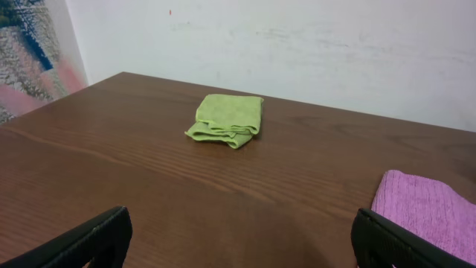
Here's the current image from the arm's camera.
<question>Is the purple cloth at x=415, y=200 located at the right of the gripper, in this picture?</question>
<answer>yes</answer>
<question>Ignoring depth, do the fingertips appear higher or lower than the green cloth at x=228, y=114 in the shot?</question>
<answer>lower</answer>
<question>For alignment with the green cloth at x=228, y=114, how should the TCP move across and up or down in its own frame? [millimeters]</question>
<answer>left by 21 millimeters, down by 92 millimeters</answer>
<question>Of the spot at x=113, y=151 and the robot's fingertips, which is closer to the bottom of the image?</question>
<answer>the robot's fingertips</answer>
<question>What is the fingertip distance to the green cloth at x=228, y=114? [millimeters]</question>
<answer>around 362 millimeters</answer>
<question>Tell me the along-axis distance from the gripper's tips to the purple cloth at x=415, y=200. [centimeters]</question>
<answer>around 19.5 centimeters</answer>
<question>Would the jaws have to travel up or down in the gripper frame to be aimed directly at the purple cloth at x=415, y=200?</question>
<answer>down</answer>
